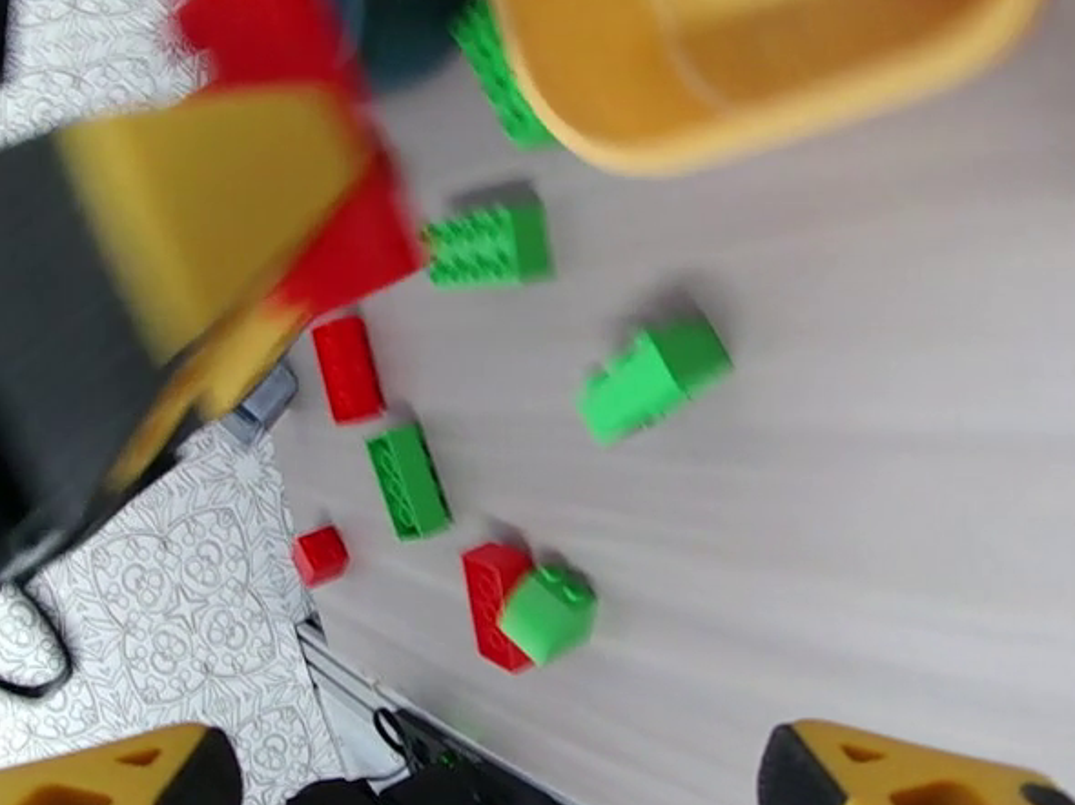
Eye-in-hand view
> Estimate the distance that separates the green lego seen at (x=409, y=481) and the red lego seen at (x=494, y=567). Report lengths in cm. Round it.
About 8 centimetres.
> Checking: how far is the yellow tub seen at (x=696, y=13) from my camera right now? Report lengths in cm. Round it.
About 22 centimetres.
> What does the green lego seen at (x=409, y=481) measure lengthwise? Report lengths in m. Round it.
About 0.06 metres.
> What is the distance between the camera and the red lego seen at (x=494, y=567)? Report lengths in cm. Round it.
About 37 centimetres.
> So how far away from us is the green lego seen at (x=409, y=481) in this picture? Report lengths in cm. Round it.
About 42 centimetres.
